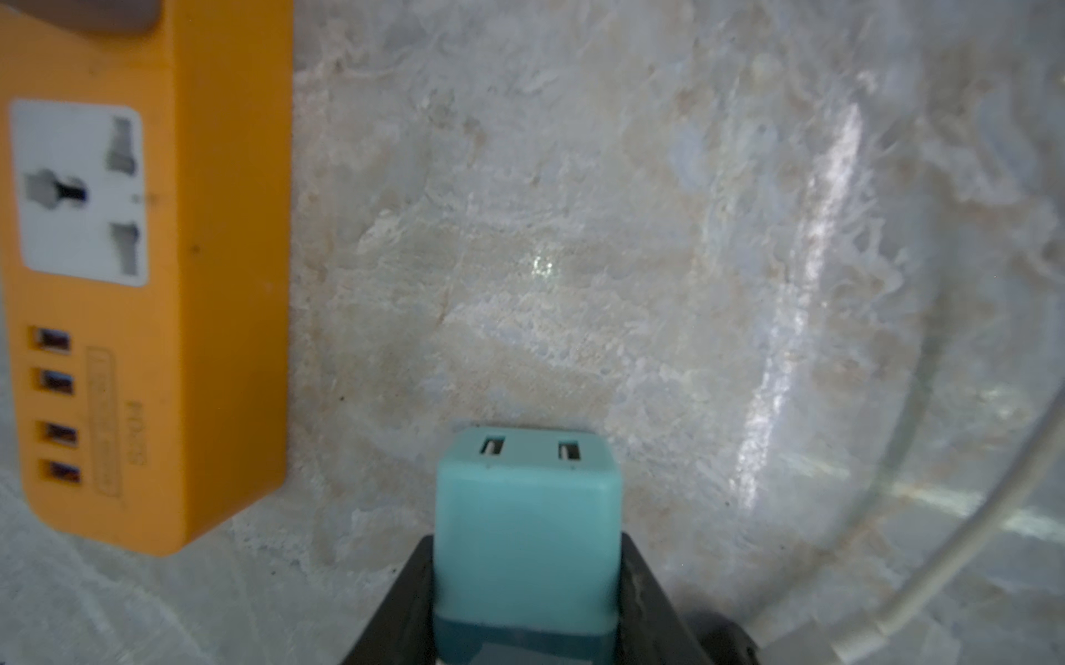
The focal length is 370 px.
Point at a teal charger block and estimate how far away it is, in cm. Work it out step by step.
Location: (527, 538)
Edges: (433, 544), (620, 550)
Size in pixels = sqrt((620 - 433)^2 + (550 - 544)^2) = 187 px
True size: about 4.0 cm
Depth = focal length * true size / size in pixels = 370 * 4.0 / 187 = 7.9 cm
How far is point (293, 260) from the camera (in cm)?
10.6
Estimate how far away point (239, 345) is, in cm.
9.3
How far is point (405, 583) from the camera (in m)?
0.076
